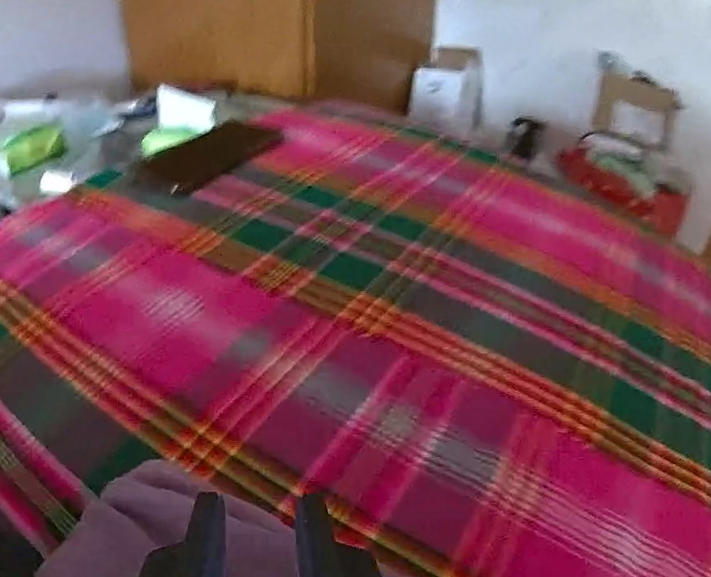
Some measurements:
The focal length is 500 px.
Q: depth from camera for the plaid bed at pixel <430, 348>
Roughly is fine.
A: About 0.30 m.
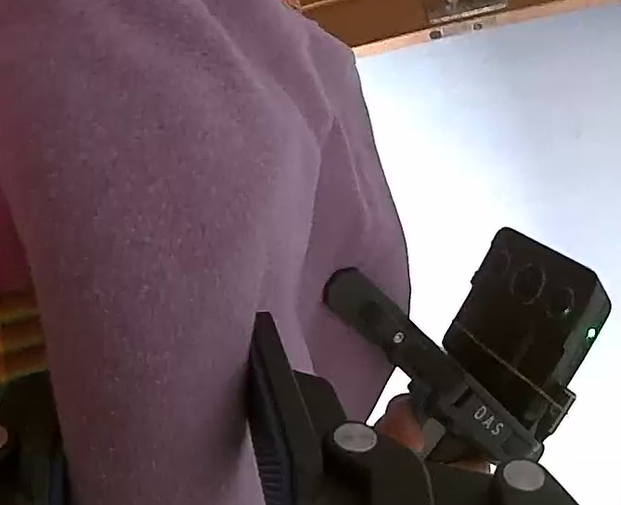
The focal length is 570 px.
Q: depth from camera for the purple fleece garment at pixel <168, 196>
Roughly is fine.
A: About 0.09 m.
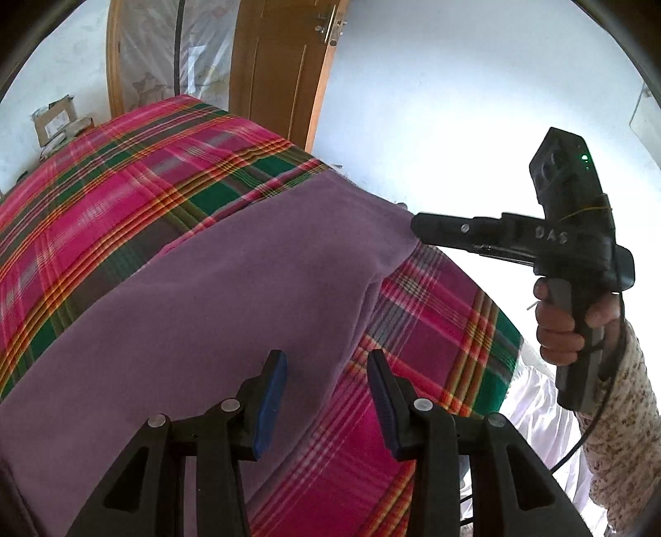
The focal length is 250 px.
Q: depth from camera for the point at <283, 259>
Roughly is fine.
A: About 0.17 m.
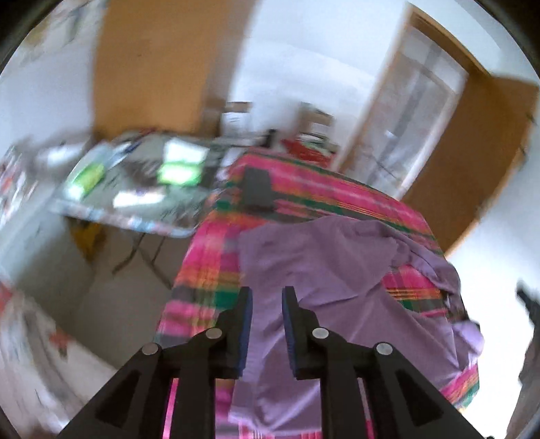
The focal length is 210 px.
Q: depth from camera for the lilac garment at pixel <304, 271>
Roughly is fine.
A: About 0.35 m.
